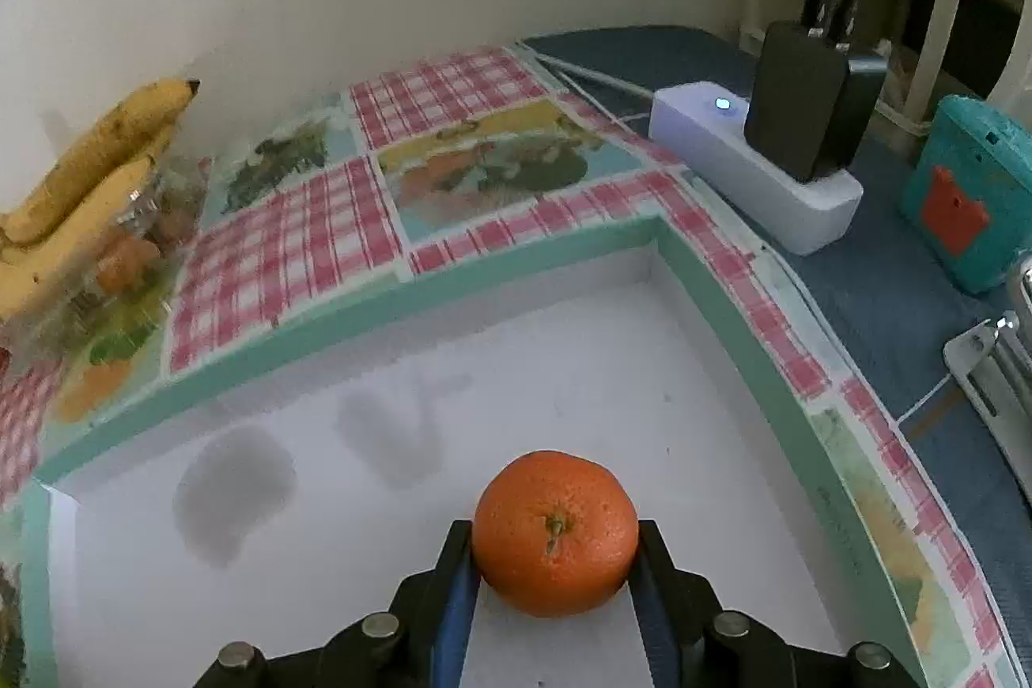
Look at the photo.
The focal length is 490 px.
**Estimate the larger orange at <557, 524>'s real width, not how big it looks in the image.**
About 3.7 centimetres

